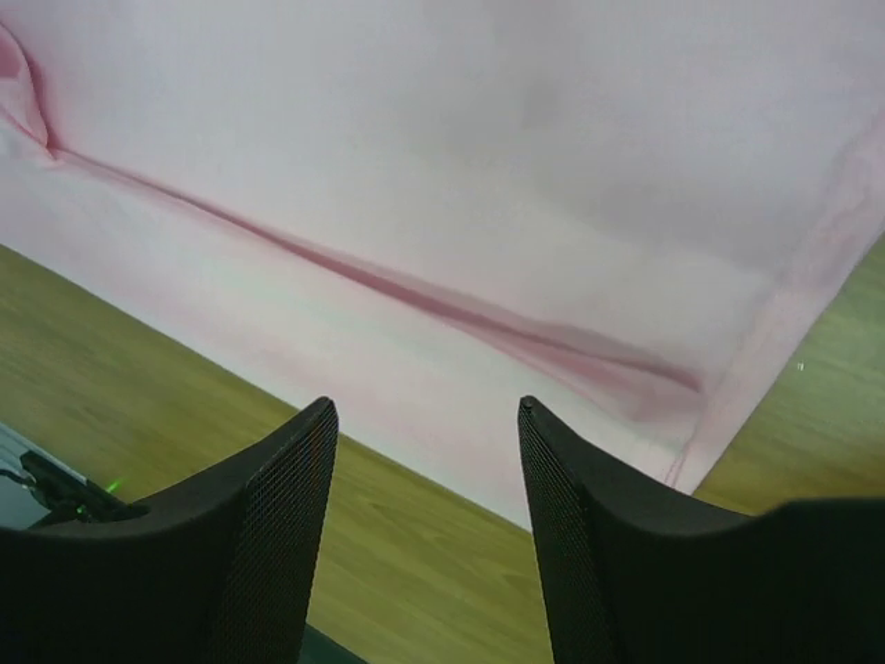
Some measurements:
<question>Euclidean distance, fingertips → the pink cloth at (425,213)? Round it.</question>
<answer>Around 11 cm</answer>
